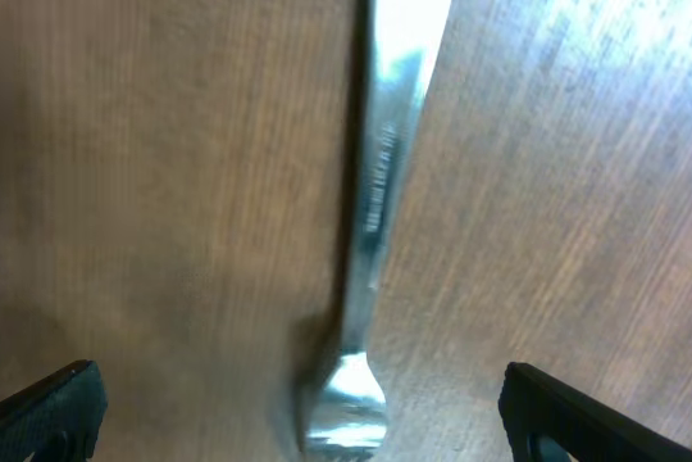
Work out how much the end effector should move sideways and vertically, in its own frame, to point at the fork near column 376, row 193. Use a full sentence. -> The alignment correction needed for the fork near column 376, row 193 in the gripper's frame is 2.2 centimeters to the right and 3.1 centimeters up.
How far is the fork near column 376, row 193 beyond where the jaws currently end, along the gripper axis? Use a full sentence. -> Only counting the approach direction, the fork near column 376, row 193 is forward of the fingertip plane by 4.2 centimeters.
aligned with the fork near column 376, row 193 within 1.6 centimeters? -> No.
